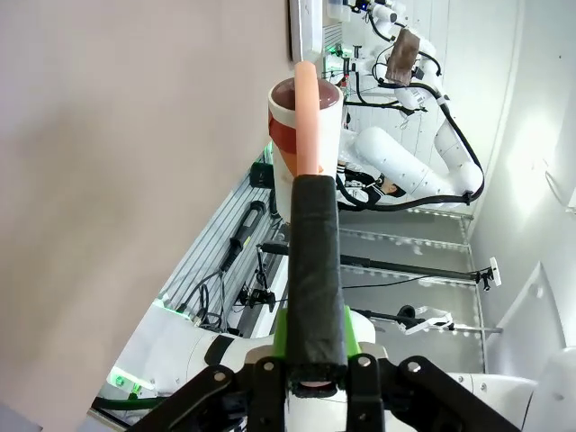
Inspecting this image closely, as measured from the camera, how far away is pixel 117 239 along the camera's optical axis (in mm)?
276

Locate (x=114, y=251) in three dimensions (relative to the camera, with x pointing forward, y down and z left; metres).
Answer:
(0.273, 0.028, 0.160)

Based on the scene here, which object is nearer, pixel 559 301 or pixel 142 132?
pixel 142 132

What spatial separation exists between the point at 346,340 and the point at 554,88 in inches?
128.94

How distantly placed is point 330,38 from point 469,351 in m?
3.086

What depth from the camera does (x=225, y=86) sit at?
435 millimetres

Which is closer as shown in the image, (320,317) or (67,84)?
(320,317)

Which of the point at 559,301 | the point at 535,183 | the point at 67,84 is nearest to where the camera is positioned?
the point at 67,84

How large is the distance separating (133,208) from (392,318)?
5.027 feet

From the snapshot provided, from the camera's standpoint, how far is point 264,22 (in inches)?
20.35

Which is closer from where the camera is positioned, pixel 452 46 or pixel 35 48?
pixel 35 48

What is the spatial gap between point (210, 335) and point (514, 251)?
3.323m

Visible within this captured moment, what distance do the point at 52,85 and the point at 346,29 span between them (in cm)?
343.4

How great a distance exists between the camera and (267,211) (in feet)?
3.787

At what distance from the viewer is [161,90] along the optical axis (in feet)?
0.984

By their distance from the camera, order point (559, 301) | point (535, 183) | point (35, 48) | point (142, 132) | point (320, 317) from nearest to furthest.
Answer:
point (320, 317), point (35, 48), point (142, 132), point (559, 301), point (535, 183)

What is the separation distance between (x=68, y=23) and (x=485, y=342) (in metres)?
3.663

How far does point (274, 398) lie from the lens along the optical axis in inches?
3.37

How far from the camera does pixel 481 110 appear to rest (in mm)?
3242

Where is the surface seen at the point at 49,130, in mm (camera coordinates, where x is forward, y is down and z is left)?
(182, -65, 169)

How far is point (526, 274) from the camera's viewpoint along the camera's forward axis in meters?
2.407

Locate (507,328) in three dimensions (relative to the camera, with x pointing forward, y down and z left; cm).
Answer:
(257.1, 104.9, -215.6)

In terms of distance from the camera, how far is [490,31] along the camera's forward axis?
8.682 ft
